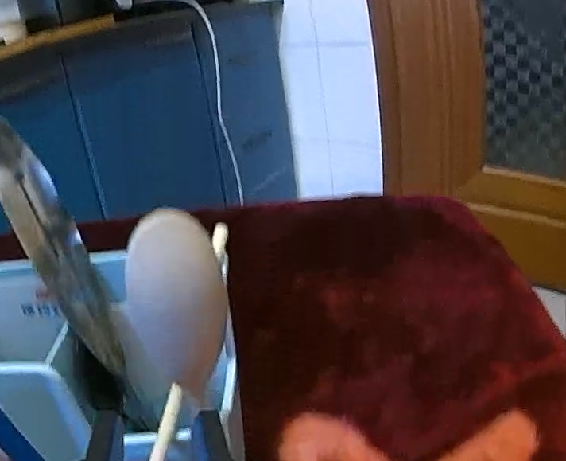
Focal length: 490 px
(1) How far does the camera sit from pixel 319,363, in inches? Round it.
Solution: 11
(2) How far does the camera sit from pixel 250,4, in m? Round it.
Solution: 1.22
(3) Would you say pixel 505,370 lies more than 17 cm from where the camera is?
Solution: yes
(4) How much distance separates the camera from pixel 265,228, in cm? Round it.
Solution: 43
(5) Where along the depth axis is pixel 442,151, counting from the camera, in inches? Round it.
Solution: 51
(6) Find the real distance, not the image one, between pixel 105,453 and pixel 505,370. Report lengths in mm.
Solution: 237
